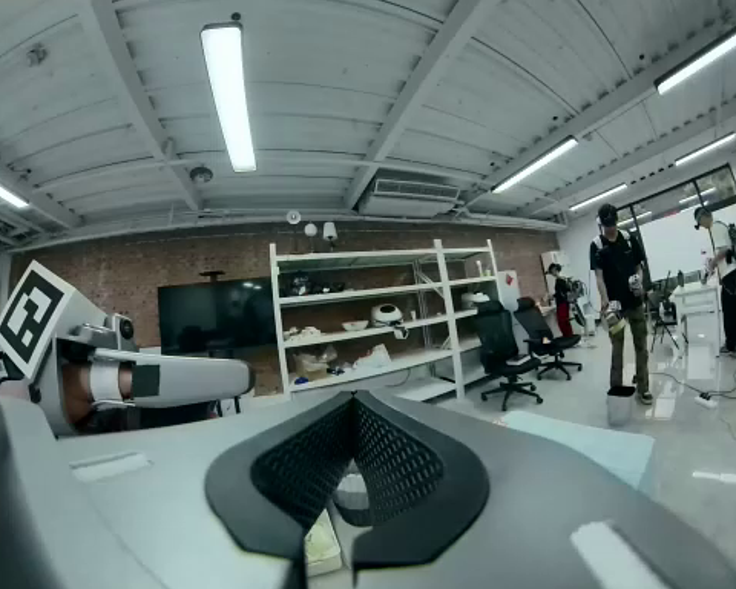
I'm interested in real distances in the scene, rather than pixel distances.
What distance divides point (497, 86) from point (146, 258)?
4199mm

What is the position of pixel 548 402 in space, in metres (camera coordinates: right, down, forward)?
(1.814, 1.104, 1.903)

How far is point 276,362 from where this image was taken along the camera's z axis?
256.2 centimetres

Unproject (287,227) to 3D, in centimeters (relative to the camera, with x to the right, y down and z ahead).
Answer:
(-105.1, -86.9, 283.2)

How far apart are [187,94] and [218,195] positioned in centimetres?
154.5

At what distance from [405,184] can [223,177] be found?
6.926ft

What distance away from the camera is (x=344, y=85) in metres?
1.338

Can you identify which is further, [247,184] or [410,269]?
[410,269]

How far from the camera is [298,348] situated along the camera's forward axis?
2604mm

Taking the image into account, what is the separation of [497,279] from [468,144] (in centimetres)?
182.8

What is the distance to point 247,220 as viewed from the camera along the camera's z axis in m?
2.557

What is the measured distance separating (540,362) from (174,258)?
429.9 centimetres

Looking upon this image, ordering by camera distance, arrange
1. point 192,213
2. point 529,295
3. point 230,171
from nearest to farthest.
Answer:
1. point 230,171
2. point 192,213
3. point 529,295

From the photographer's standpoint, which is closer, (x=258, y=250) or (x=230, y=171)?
(x=230, y=171)

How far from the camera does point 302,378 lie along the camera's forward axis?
2.114 metres

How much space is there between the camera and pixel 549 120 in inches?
67.80

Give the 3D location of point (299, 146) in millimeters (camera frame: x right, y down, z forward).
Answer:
(-659, -1444, 1945)

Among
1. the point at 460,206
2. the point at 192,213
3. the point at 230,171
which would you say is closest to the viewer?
the point at 230,171

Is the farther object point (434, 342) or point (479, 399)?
point (434, 342)

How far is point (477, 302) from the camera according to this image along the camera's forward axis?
2.735 metres

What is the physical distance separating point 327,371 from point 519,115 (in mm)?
3319

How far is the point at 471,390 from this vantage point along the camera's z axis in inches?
106.35

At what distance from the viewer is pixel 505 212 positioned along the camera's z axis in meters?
4.314
